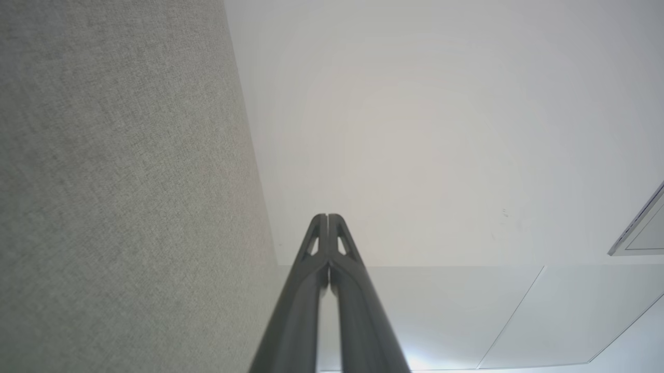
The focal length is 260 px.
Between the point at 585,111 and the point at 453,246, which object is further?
the point at 453,246

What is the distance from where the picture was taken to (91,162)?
136 mm

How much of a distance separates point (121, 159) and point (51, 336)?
98 millimetres

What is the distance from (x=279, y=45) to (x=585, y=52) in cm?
53.4

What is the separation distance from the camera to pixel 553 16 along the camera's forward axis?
15.45 inches

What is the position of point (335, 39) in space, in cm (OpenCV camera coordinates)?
(1.0, -25.7, 46.2)

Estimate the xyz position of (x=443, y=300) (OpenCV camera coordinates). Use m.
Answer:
(0.355, 0.380, 0.796)

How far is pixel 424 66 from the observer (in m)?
0.47

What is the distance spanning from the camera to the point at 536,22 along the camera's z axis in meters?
0.40

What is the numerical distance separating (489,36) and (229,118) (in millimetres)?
437

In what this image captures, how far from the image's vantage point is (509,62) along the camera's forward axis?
43.1 cm

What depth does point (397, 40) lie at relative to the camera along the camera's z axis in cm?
45.2

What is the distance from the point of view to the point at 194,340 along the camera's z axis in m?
0.23

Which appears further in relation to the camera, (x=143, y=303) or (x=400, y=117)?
(x=400, y=117)

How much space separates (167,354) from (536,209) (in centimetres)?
71.7

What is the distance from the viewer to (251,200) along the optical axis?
370 mm

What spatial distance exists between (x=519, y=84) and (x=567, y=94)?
93 millimetres

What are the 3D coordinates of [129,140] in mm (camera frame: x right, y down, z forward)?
(-128, -25, 161)

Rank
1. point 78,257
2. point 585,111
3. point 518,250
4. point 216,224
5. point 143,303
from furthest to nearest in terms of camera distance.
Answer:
point 518,250 > point 585,111 > point 216,224 > point 143,303 > point 78,257

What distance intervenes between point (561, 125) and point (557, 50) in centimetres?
14.3

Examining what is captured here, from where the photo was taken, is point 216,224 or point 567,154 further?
point 567,154

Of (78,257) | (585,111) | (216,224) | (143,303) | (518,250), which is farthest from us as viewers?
(518,250)

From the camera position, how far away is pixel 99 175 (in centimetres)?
14.0
